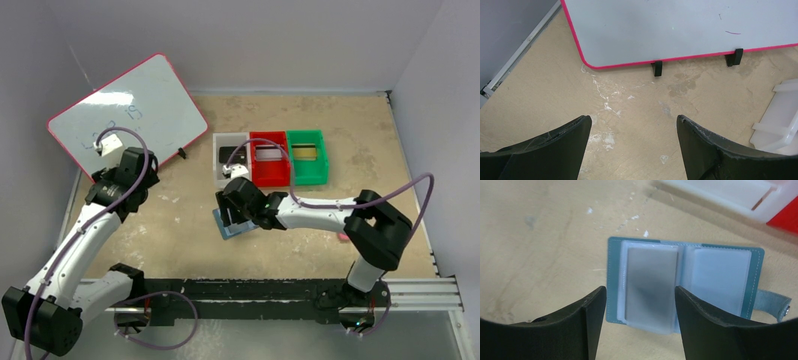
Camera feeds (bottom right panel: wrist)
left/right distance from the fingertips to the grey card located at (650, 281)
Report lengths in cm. 1.1 centimeters to the right
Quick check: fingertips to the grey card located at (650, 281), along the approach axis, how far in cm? 2.3 centimeters
